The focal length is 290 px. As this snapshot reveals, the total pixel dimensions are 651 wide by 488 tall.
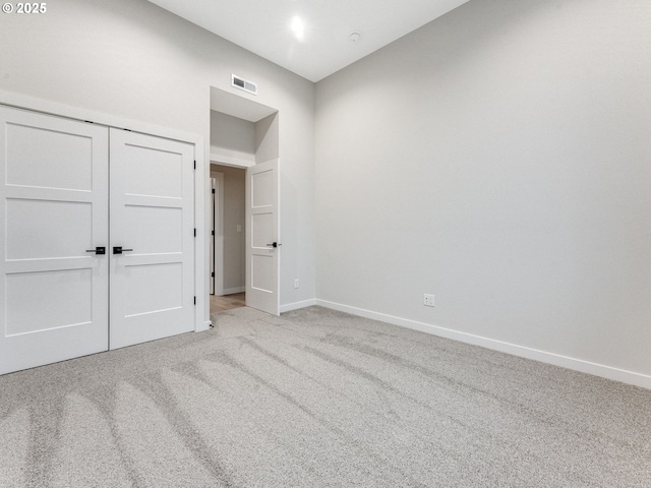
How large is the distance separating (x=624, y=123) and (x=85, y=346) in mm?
4721

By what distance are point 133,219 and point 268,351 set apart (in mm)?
1832

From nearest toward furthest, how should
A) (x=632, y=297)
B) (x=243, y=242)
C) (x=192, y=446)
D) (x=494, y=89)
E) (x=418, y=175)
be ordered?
(x=192, y=446), (x=632, y=297), (x=494, y=89), (x=418, y=175), (x=243, y=242)

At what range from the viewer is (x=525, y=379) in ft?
7.25

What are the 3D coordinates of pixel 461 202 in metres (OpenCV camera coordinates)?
(1.40, -0.42, 3.00)

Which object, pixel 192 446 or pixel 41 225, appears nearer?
pixel 192 446

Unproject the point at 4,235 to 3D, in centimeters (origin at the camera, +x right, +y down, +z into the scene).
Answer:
(-247, -7, 225)

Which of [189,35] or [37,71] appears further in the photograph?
[189,35]

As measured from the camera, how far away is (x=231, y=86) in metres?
3.54

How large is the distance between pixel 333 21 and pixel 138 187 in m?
2.70

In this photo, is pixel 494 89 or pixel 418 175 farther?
pixel 418 175

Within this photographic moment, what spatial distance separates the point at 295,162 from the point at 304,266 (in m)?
1.57

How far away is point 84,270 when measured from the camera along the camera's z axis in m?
2.59

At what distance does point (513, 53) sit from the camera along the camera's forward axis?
2.65 m

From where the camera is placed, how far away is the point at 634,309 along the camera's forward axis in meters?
2.15

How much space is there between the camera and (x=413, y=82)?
11.0ft

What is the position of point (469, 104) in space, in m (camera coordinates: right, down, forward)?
(1.44, -1.40, 2.92)

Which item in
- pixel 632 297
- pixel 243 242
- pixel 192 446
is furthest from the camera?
pixel 243 242

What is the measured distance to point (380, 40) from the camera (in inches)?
138

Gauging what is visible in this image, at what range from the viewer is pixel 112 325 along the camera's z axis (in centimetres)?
273

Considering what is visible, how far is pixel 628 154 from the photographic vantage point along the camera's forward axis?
7.04ft

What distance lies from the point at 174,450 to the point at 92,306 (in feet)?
6.10

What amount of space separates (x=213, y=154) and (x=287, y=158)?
1.03 metres
